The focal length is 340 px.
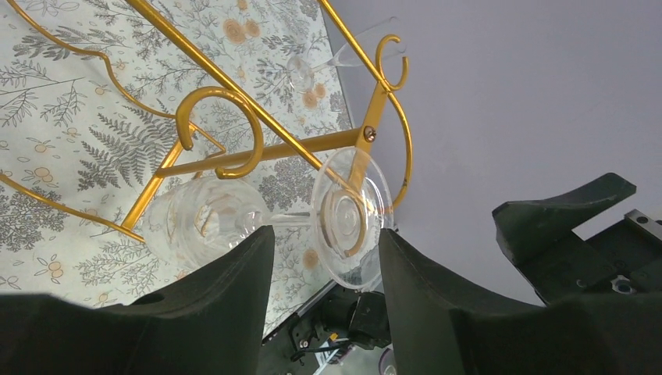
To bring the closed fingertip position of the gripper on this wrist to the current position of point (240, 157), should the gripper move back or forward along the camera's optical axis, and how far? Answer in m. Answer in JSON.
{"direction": "forward", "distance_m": 0.127}

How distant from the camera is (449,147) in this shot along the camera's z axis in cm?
71.5

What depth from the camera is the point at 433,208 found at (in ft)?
2.582

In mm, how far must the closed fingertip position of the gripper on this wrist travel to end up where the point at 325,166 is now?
34

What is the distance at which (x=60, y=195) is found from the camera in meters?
0.346

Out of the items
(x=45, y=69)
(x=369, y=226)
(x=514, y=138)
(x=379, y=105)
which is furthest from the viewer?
(x=514, y=138)

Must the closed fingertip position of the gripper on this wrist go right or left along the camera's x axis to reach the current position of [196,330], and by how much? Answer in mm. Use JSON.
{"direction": "left", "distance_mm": 24}

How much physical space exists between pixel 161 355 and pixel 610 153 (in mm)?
701

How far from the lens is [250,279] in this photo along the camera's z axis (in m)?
0.106

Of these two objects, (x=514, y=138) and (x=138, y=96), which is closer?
(x=138, y=96)

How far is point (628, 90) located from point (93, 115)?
0.741 m

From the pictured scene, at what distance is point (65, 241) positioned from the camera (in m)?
0.346

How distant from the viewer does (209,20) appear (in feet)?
1.623

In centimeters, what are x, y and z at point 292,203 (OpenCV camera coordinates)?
(-7.1, 2.2, 59.6)

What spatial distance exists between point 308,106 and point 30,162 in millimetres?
429

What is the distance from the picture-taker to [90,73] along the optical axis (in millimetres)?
374

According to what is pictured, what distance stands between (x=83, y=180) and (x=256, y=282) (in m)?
0.352

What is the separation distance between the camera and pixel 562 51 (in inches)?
21.52

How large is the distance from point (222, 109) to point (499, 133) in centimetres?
51.1

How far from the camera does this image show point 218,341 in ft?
0.250

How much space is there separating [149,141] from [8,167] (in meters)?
0.135

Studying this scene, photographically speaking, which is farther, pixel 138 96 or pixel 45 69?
pixel 138 96

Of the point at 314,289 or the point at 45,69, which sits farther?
the point at 314,289

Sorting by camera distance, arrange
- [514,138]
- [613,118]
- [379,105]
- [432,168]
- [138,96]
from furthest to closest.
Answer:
1. [432,168]
2. [514,138]
3. [613,118]
4. [138,96]
5. [379,105]

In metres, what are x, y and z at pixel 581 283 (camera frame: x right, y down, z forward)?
(0.175, 0.066, 0.234)

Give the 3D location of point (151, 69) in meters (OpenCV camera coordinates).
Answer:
(-0.233, -0.156, 0.426)

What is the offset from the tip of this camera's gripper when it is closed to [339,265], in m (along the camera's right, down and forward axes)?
(0.005, 0.017, 0.014)
